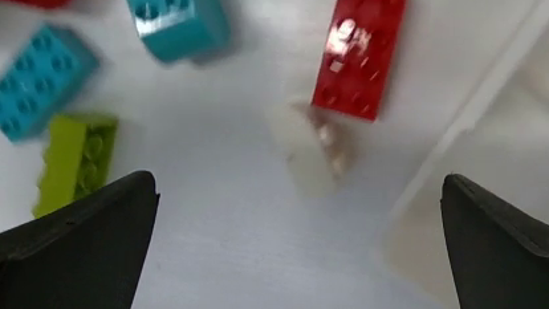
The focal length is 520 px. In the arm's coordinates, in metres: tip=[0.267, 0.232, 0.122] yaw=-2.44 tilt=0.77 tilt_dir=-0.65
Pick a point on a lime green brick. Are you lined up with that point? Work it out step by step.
Lime green brick: at (76, 157)
Spot straight below the gripper: (355, 127)
Error right in the image ≈ -0.140 m
Error up in the image ≈ -0.015 m
Image right, in the arm's axes = (cos(yaw), sin(yaw)) = (cos(-2.44), sin(-2.44)) = (-0.764, -0.645)
Image up, in the arm's axes = (-sin(yaw), cos(yaw)) = (0.645, -0.764)
Move = error right × image right + error up × image up = -0.140 × (-0.764, -0.645) + (-0.015) × (0.645, -0.764) = (0.097, 0.102) m
Goal = tip + move = (0.267, 0.232) + (0.097, 0.102) = (0.364, 0.334) m
Length of the move = √(0.097² + 0.102²) = 0.141 m
Lined up (within 0.02 m)? 0.141 ≥ 0.02, so no
